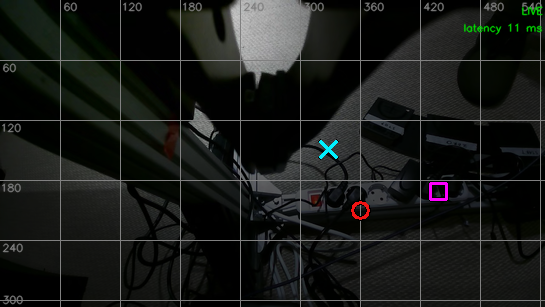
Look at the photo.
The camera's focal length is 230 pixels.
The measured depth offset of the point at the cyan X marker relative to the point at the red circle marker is 8.0 centimetres.
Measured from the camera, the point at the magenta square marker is 47.7 centimetres away.
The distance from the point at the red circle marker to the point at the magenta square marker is 16.5 centimetres.
